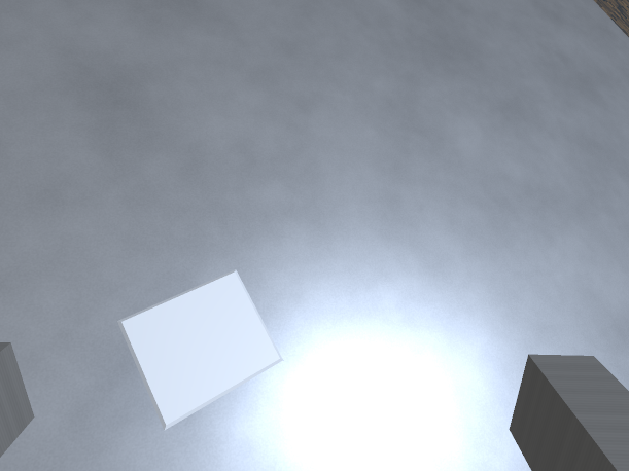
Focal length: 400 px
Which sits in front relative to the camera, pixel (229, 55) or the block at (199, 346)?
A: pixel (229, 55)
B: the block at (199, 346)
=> B
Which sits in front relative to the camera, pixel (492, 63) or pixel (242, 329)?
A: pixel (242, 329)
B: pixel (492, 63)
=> A
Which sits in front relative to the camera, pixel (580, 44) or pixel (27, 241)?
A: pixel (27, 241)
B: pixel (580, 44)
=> A
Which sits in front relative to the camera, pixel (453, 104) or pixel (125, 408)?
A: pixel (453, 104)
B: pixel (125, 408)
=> B
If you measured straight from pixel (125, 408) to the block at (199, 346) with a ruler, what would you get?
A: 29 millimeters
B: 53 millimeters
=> B
